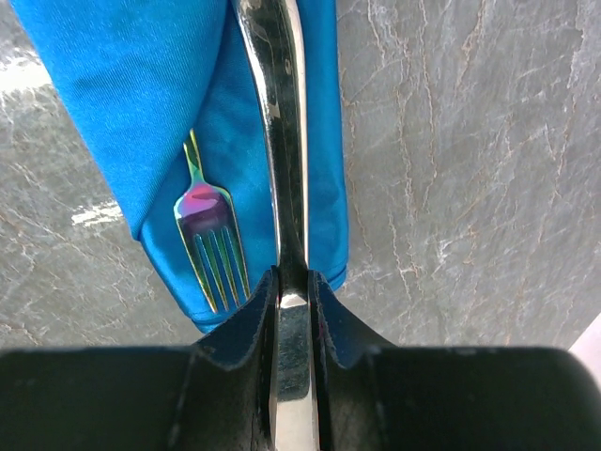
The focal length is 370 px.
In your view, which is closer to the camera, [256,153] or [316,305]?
[316,305]

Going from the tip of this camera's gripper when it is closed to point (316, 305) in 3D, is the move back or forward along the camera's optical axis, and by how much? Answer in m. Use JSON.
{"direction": "back", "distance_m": 0.044}

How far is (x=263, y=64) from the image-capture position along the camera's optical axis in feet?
0.360

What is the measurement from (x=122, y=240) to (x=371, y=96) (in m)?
0.125

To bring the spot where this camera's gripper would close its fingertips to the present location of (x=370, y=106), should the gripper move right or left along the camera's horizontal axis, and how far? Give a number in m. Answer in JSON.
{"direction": "right", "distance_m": 0.033}

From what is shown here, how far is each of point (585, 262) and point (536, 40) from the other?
0.275 meters

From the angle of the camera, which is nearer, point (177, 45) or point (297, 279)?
point (177, 45)

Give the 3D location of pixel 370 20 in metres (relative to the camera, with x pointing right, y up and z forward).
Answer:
(0.027, 0.078, 0.137)

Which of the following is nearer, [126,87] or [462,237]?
[126,87]

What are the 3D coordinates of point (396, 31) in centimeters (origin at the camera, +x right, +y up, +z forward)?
(3.9, 7.7, 14.3)

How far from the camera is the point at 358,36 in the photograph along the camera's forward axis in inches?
5.49

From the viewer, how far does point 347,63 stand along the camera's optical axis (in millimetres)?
145

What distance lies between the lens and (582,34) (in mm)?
176

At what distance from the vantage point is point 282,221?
132 millimetres

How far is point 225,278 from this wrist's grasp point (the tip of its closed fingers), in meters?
0.037

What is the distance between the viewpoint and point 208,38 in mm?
104

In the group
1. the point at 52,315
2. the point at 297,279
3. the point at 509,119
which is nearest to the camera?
the point at 297,279

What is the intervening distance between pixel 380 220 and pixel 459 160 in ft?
0.177

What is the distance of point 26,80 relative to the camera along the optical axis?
0.112 m

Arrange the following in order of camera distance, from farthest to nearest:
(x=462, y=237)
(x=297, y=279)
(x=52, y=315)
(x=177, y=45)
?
1. (x=462, y=237)
2. (x=52, y=315)
3. (x=297, y=279)
4. (x=177, y=45)

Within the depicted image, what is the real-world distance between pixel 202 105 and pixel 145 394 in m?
0.108

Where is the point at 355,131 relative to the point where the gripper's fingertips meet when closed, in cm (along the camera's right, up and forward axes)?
(2.7, 6.4, 1.7)

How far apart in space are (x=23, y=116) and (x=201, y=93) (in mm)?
60

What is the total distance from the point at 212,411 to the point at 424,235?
0.209m

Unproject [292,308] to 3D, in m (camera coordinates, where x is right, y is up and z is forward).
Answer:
(-0.002, -0.032, 0.145)

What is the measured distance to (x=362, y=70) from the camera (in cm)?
14.9

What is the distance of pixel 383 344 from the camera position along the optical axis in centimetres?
7.8
